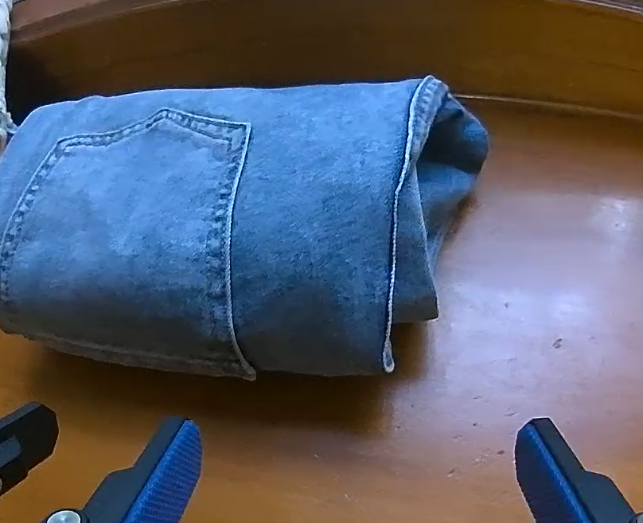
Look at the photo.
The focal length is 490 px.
From where the picture was taken, the jeans at (207, 228) are about 18 centimeters away.
From the surface at (618, 126) to the jeans at (207, 228) it is 27 centimeters.
Measured from the camera, the farther of the surface at (352, 99) and the surface at (383, 37) is the surface at (383, 37).
The distance from the camera to the surface at (168, 91) comes out to 23 centimeters.
Between the surface at (568, 204) and the surface at (430, 343), the lens is nearest to the surface at (430, 343).
The camera sees the surface at (551, 239) at a depth of 23 centimeters.
The image puts the surface at (618, 126) at a depth of 28 centimeters.
